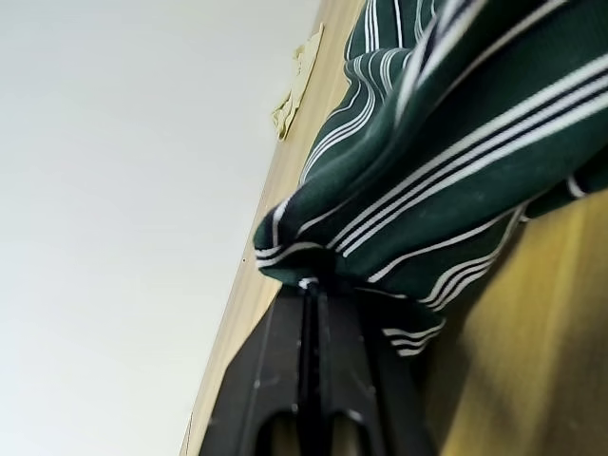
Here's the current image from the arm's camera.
| foreground pick, pixel (152,133) vs pixel (583,159) | pixel (583,159) |
| foreground pick, pixel (10,431) vs pixel (488,294) | pixel (488,294) |
| measured depth of pixel (132,292) (inches) | 23.1 |
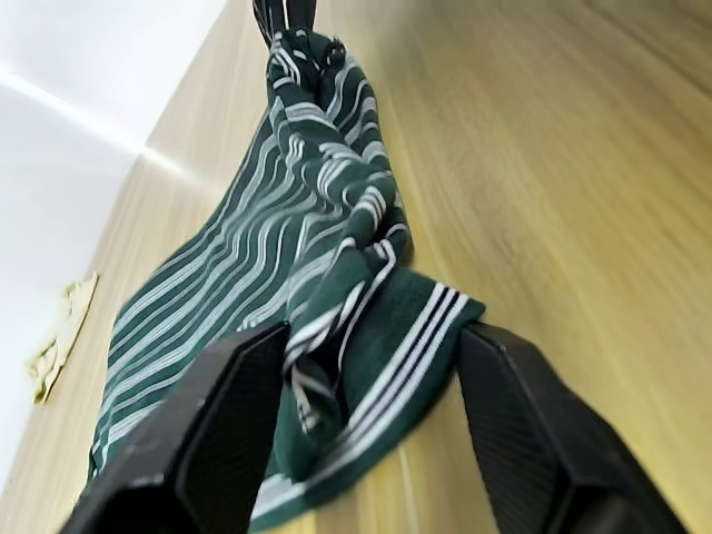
| foreground pick, pixel (531,98) vs pixel (310,487) | pixel (310,487) |
| foreground pick, pixel (536,337) vs pixel (388,141) | pixel (536,337) |
| measured depth of pixel (310,79) (inches) | 8.0 |
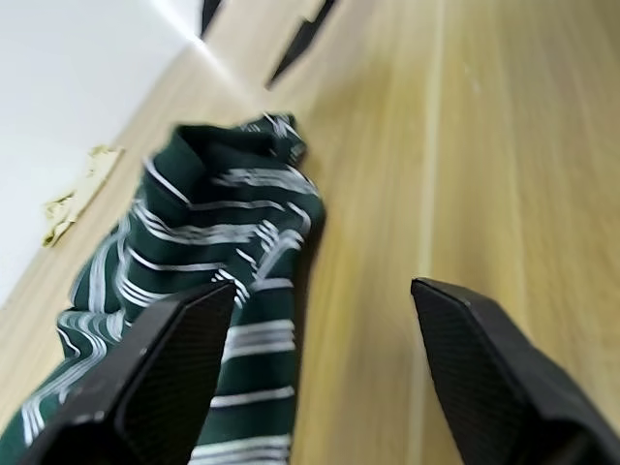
| foreground pick, pixel (24,262) vs pixel (150,326) | pixel (150,326) |
| foreground pick, pixel (230,207) vs pixel (474,312) | pixel (474,312) |
| measured depth of pixel (65,140) (inches) | 23.5 |
